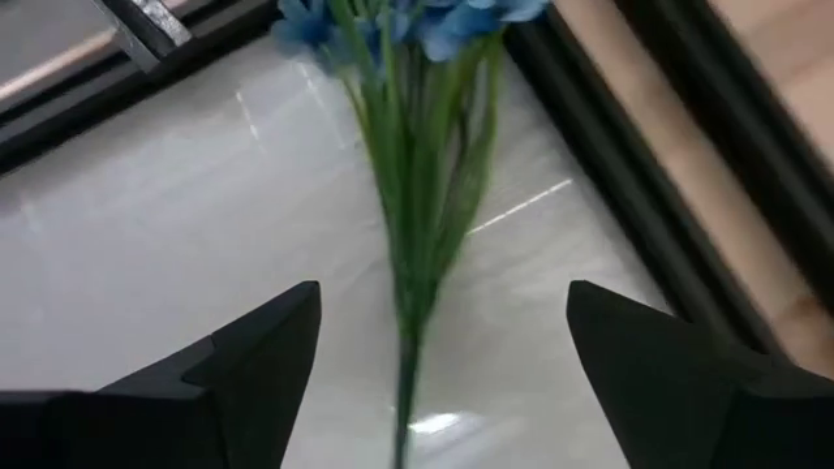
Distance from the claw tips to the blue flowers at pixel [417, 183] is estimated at 3 inches.
